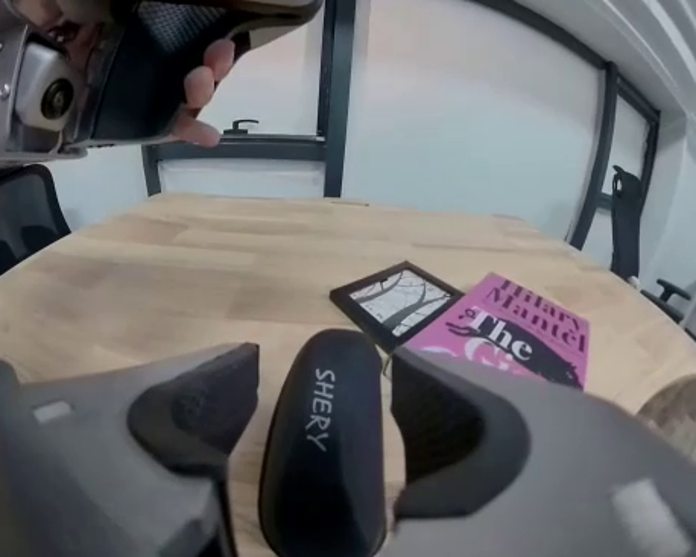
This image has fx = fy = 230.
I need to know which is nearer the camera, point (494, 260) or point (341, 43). point (494, 260)
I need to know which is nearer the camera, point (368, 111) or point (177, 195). point (177, 195)
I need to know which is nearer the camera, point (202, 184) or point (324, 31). point (324, 31)
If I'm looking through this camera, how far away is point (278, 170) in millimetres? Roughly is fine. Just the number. 927
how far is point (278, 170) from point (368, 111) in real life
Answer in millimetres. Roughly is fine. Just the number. 483
